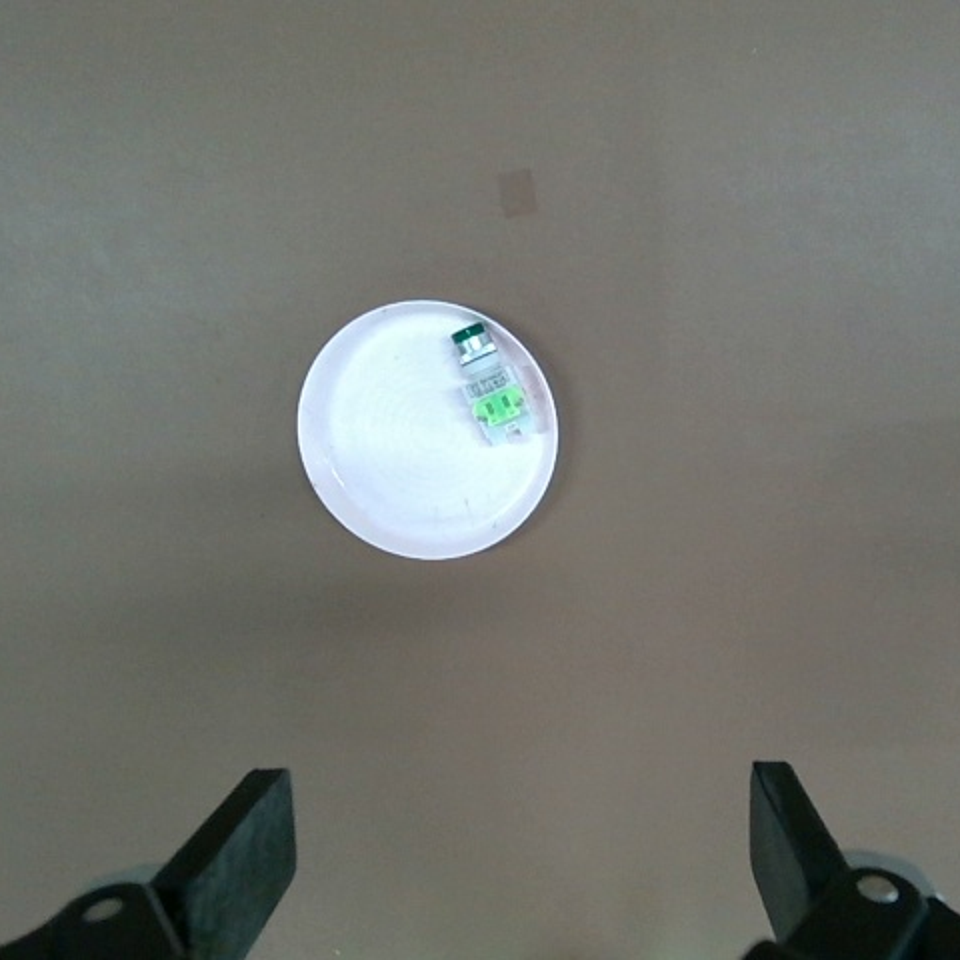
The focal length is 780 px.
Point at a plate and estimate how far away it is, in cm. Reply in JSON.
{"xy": [403, 465], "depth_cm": 56.5}
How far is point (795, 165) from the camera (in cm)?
52.1
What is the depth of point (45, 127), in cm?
52.5
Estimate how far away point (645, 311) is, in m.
0.54
